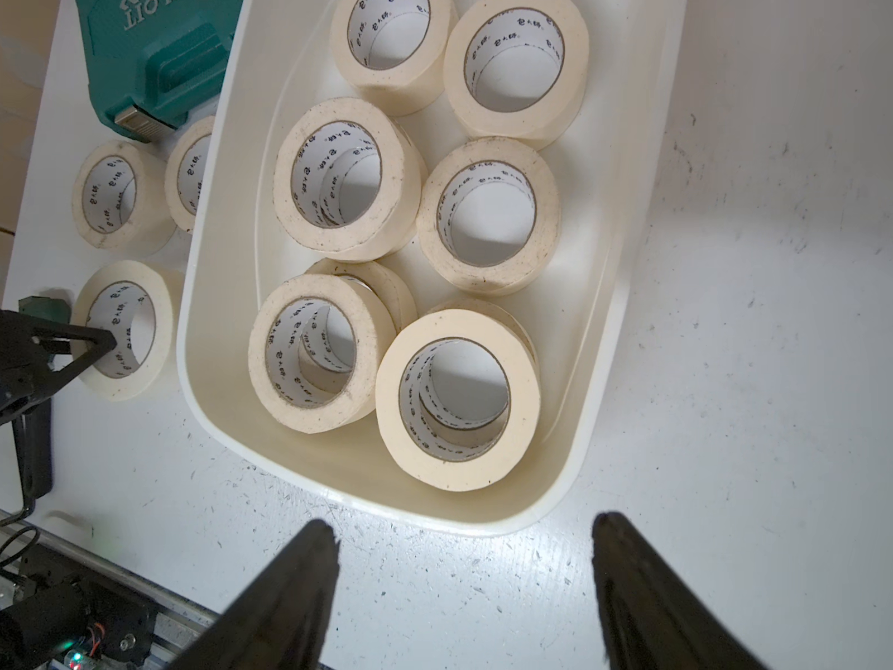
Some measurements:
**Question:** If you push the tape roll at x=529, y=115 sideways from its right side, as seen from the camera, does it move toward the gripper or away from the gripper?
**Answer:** Toward the gripper

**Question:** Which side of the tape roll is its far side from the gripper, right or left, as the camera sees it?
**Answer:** Right

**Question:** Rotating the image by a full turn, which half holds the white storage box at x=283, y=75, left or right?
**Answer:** Left

